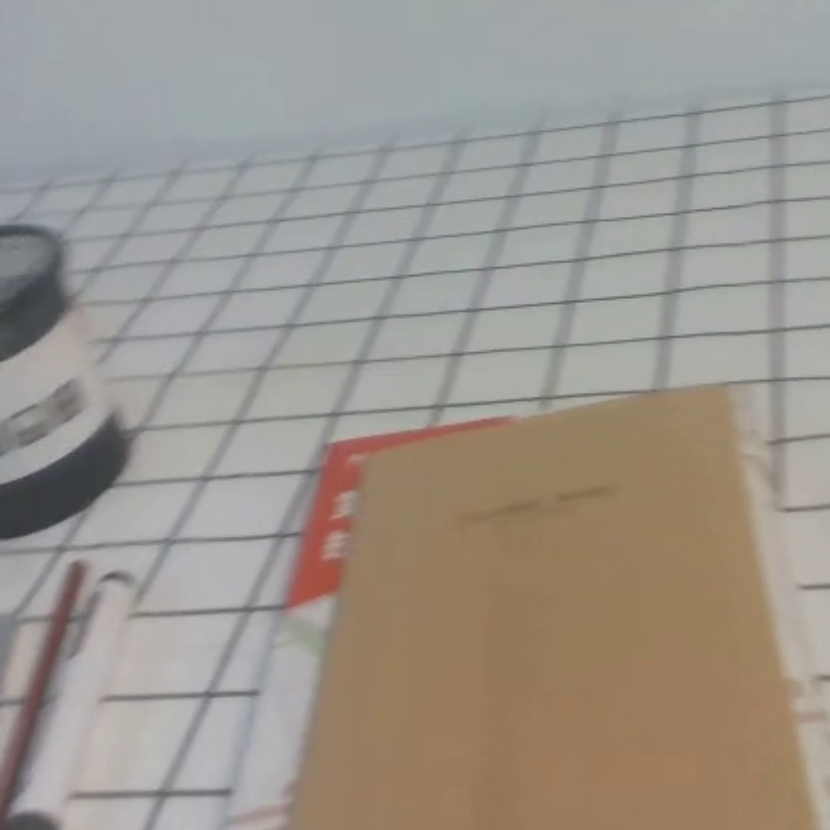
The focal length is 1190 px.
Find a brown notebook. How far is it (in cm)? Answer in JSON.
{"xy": [556, 730], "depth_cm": 33.3}
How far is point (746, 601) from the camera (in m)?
0.36
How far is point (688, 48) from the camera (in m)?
0.70
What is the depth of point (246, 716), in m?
0.40
